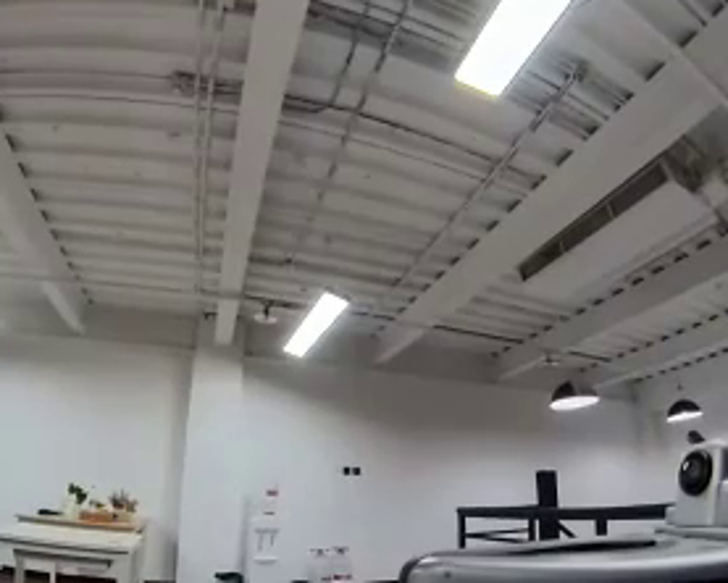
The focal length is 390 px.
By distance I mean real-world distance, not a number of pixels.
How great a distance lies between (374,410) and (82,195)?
367.8cm

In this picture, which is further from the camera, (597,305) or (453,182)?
(597,305)

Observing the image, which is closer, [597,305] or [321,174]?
[321,174]

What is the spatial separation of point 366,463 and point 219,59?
13.078 feet

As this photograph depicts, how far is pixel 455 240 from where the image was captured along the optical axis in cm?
324.9

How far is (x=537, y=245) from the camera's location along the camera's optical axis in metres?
2.787

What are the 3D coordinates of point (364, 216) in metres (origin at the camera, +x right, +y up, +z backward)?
(0.004, 0.548, -2.957)

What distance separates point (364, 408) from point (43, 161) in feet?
12.800

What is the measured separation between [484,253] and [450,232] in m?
0.308

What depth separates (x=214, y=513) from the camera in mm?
3192

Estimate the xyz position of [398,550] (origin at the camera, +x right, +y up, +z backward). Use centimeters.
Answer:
(47.3, -287.7, -386.0)

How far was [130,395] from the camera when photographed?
11.669 ft

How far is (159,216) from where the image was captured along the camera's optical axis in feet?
8.997

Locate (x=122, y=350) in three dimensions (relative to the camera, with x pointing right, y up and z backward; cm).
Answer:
(-257.7, -54.5, -372.4)

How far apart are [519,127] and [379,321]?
272.3cm

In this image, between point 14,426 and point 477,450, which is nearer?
point 14,426

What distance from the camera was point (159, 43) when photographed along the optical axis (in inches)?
65.37

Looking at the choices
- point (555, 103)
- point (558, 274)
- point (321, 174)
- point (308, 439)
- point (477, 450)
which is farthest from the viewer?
point (477, 450)

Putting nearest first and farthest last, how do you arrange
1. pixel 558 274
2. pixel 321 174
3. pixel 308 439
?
pixel 321 174 → pixel 558 274 → pixel 308 439

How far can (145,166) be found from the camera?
2313 millimetres

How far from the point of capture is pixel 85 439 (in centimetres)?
315.9

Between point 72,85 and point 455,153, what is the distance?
2.177 metres

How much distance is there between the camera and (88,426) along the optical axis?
322.9 cm
